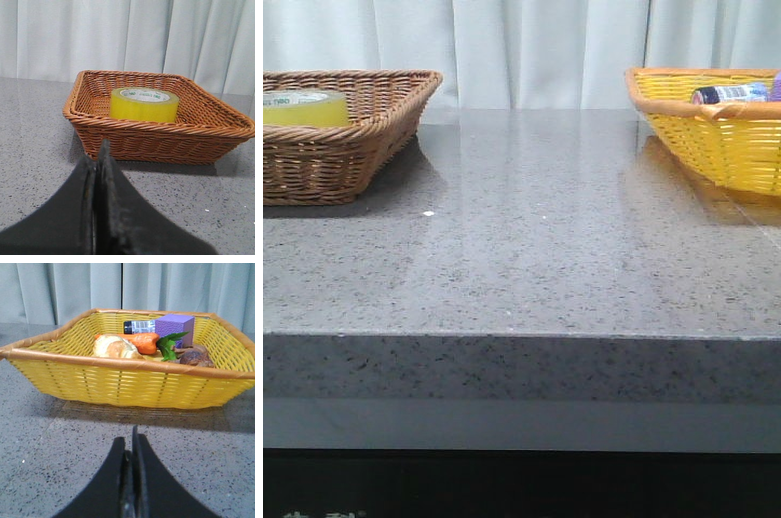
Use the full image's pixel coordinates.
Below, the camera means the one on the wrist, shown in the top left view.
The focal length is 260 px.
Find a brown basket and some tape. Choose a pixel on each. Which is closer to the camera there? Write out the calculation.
Brown basket: pixel (157, 135), depth ≈ 30.4 cm
Tape: pixel (145, 104), depth ≈ 38.0 cm
Comparison: 30.4 < 38.0
Closer: brown basket
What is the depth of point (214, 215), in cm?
25.7
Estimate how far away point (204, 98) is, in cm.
45.4
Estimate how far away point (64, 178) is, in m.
0.30
